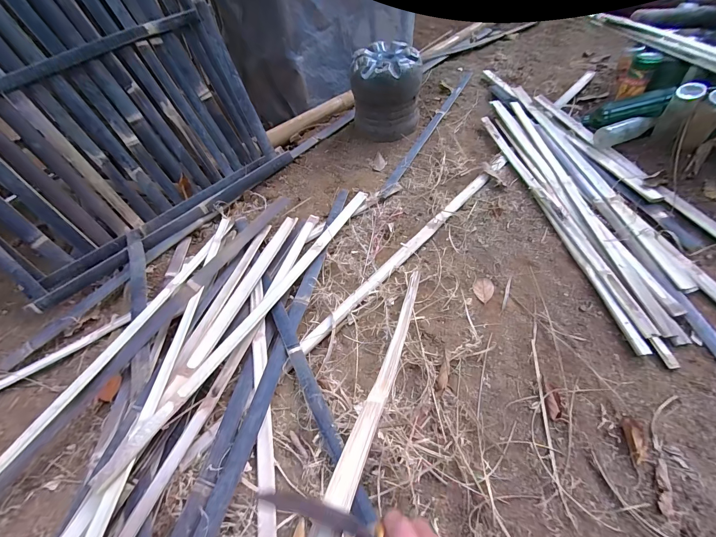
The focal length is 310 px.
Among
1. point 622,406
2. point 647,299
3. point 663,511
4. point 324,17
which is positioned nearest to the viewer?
point 663,511

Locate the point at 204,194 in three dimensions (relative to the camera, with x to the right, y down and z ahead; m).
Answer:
(-0.508, -0.247, 1.031)

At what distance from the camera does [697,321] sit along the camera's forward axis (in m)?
0.65

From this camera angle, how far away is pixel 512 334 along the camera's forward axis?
0.69 m

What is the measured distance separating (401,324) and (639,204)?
756 millimetres

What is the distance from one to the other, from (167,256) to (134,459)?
1.956 feet

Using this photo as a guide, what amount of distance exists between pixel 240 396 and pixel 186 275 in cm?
39.4

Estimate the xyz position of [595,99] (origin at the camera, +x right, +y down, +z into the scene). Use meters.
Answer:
(0.879, -0.625, 1.153)

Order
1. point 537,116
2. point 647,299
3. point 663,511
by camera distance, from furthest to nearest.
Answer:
1. point 537,116
2. point 647,299
3. point 663,511

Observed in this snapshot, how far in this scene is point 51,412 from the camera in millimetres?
609

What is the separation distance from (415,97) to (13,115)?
113.0 cm

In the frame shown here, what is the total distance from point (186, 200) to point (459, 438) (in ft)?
3.37

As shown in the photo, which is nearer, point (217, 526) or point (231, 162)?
point (217, 526)

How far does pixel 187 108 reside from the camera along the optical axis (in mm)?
969

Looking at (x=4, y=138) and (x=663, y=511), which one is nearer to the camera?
(x=663, y=511)

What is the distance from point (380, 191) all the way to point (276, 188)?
36.4cm

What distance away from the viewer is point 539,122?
1057 mm

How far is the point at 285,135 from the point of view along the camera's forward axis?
1222 mm

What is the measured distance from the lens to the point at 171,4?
861mm

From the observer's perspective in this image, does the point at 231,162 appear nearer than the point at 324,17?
Yes

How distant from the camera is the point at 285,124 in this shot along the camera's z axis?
124.9 cm

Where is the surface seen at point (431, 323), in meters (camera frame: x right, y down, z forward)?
(0.170, 0.127, 0.720)

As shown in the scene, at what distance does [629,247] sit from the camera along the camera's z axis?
758 millimetres
